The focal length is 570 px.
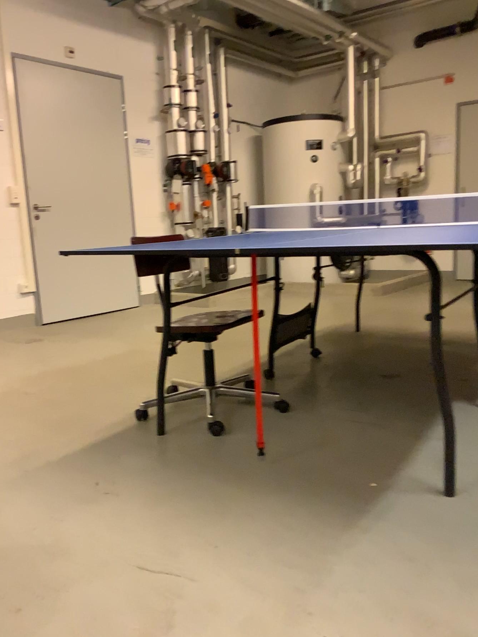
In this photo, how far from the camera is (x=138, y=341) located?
4.00 meters

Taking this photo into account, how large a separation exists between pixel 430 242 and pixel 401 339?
96.1 inches

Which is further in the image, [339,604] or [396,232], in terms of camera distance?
[396,232]

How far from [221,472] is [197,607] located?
682 mm

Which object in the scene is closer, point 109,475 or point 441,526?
point 441,526

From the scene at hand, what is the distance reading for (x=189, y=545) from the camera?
149cm

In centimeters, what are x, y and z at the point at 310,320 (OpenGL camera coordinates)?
(40, -1, -319)

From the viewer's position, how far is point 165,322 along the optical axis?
2465 millimetres

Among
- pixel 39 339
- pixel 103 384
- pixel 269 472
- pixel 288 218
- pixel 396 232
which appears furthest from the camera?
pixel 39 339

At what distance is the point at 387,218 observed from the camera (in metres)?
2.89

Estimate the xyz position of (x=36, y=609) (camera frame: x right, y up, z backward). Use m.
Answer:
(-0.45, -0.65, -1.26)

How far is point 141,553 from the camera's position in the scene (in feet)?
4.80

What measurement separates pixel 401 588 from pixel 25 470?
1325mm

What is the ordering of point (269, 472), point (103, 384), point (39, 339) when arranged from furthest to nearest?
point (39, 339) → point (103, 384) → point (269, 472)

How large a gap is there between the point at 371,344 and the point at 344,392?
3.28 feet

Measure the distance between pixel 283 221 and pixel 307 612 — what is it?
2.36 metres

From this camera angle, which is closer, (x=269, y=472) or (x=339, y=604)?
(x=339, y=604)

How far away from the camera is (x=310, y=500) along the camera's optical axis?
1.71m

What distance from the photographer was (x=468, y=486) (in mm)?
1744

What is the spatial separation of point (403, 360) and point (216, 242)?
185 centimetres

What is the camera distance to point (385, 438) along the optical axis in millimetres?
2132

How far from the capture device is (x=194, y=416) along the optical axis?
246 cm

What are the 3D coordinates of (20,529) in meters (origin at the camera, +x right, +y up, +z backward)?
(-0.62, -0.60, -1.61)
